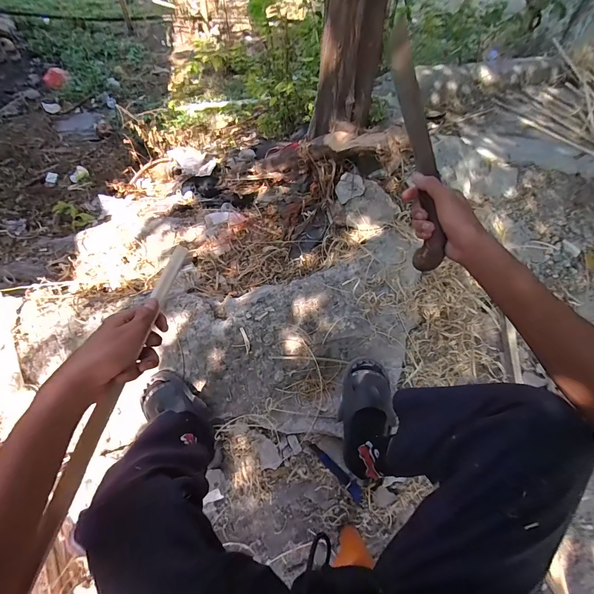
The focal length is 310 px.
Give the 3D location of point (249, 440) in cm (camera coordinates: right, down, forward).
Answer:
(-13.2, 39.6, 86.3)

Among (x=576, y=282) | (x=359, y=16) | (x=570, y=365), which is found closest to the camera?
(x=570, y=365)

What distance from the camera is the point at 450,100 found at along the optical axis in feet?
6.827

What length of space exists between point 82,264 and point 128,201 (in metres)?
0.590

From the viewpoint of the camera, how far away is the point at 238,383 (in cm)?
90.7

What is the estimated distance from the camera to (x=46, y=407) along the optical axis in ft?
0.898

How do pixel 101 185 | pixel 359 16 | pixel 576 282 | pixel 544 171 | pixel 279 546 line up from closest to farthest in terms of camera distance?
pixel 279 546 < pixel 359 16 < pixel 576 282 < pixel 544 171 < pixel 101 185

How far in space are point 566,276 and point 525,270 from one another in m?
1.121

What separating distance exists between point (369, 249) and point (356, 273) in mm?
138

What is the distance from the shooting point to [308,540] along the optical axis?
77.4 cm

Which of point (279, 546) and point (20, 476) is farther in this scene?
point (279, 546)

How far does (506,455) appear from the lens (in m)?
0.394

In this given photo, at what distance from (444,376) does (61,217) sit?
1995 millimetres

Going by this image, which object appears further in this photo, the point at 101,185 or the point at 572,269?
the point at 101,185

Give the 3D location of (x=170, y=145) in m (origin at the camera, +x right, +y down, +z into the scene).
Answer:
(-0.932, -1.118, 2.299)

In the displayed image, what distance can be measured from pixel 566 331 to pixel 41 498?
558 millimetres

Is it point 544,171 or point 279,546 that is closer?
point 279,546

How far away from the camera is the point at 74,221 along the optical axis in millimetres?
1602

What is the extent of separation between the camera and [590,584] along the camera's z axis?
0.776 metres

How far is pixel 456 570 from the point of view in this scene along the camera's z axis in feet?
1.255

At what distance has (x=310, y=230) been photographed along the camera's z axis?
130.5cm

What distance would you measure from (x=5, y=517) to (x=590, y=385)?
567 mm

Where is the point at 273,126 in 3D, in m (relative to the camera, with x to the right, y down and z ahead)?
(-0.171, -1.246, 2.280)
